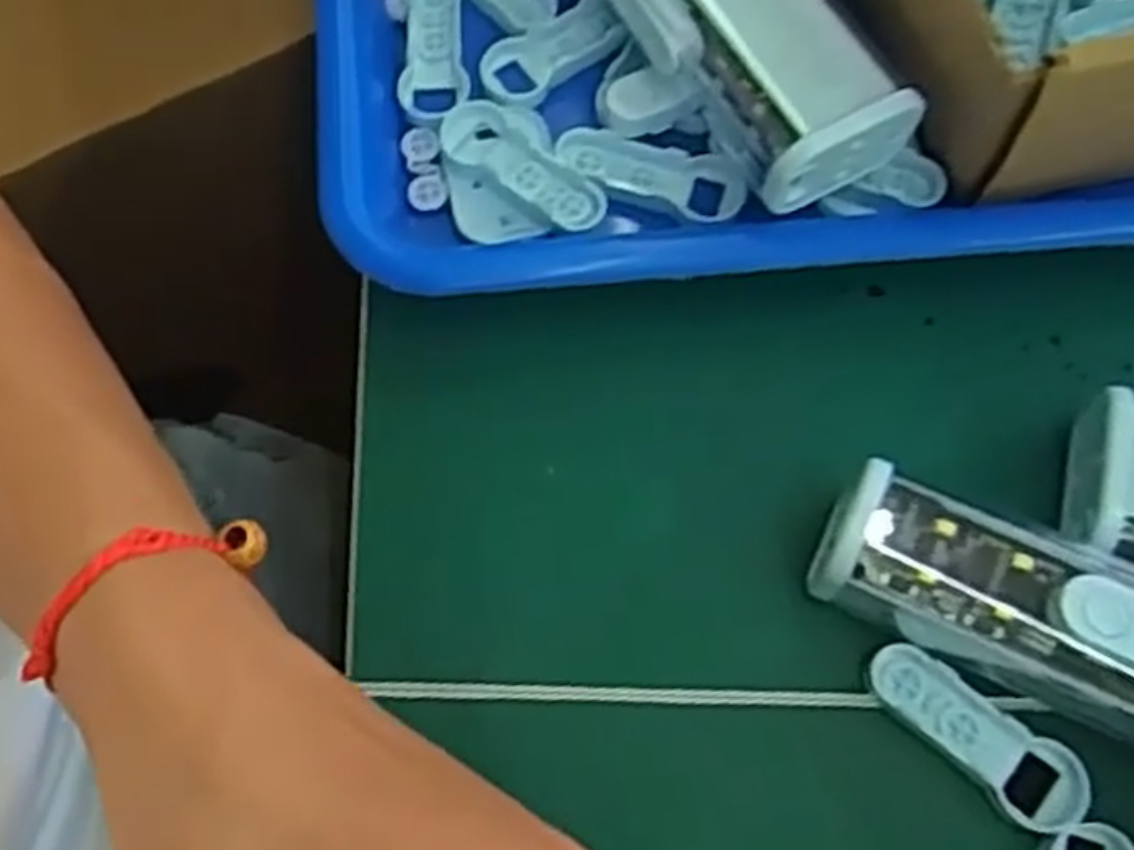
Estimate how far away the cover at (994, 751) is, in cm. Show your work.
Endpoints: (868, 667), (1087, 817)
Real span ~ 6.0 cm
Span in pixels = sqrt((1087 - 868)**2 + (817 - 667)**2) = 265 px
Focal length ~ 1200 px
Distance = focal length * real span / span in pixels = 1200 * 6.0 / 265 = 27.2 cm
